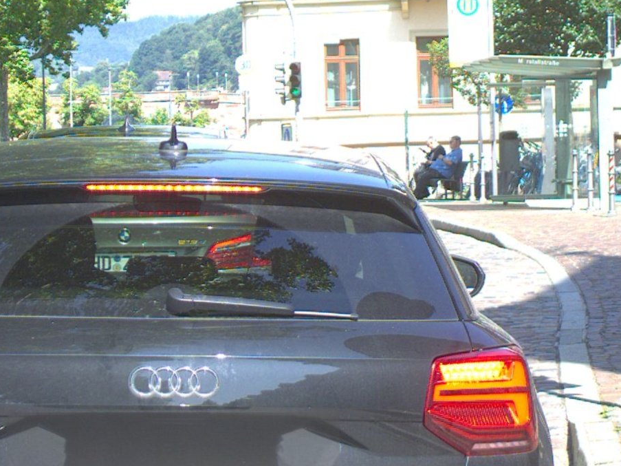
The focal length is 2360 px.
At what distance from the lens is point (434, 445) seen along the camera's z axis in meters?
4.93

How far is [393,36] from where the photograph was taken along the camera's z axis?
68.8 meters

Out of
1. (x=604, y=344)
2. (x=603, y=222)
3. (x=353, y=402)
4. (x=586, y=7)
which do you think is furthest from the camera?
(x=586, y=7)

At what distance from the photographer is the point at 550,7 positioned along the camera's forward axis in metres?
43.2

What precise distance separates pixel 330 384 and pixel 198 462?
352 mm

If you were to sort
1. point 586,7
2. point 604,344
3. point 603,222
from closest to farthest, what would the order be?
point 604,344, point 603,222, point 586,7

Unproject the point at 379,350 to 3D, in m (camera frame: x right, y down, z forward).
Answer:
(0.15, 0.25, 5.00)

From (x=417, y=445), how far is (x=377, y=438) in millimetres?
111

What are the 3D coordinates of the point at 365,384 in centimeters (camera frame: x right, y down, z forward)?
(11, 31, 491)

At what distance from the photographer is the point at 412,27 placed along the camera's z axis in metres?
68.8

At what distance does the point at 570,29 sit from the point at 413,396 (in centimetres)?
3873

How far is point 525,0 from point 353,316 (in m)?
38.6

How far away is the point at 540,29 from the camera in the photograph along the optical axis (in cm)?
4347

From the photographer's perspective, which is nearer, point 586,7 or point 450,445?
point 450,445

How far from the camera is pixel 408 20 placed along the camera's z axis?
6879cm

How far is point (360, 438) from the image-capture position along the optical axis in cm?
505

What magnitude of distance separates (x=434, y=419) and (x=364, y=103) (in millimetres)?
64386

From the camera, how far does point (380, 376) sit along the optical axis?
495cm

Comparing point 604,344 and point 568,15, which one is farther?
point 568,15

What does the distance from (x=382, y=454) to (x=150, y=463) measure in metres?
0.49

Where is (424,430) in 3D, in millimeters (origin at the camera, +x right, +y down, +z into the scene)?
(234, 403, 4873)

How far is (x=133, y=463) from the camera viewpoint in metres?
4.95

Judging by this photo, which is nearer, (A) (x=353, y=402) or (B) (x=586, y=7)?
(A) (x=353, y=402)
